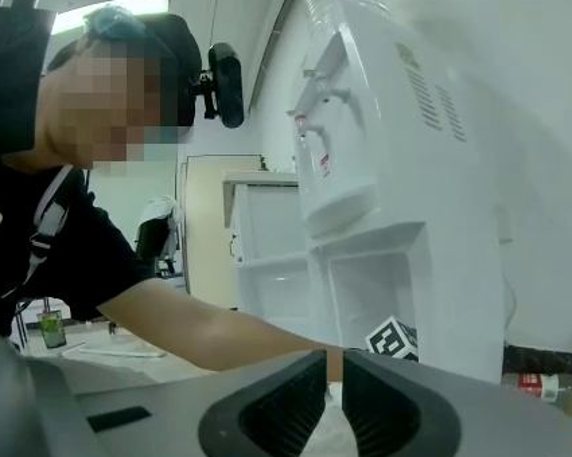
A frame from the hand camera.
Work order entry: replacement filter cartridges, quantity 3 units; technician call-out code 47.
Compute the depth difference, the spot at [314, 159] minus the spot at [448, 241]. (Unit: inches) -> How much farther the spot at [314, 159] is than the spot at [448, 241] from the camera: 10.0 inches.
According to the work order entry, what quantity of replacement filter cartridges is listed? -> The listed quantity is 3 units.
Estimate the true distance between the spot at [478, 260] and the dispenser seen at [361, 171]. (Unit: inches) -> Between the spot at [478, 260] and the dispenser seen at [361, 171], the distance is 9.1 inches.
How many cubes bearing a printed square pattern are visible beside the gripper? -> There is one such cube visible.
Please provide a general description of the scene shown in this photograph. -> A person in dark clothing leans in from the left with one arm extended towards the gripper at the bottom of the view. A tall water dispenser stands against a pale wall on the right, with a cube bearing a printed square pattern near its base. A door and further furnishings are visible in the background.
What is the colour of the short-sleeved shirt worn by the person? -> The shirt is black.
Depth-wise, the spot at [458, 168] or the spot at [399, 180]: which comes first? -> Between the spot at [458, 168] and the spot at [399, 180], the one closer to the camera is the spot at [399, 180].
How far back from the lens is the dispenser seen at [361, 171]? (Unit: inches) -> The dispenser seen at [361, 171] lies at roughly 11.4 inches from the camera.
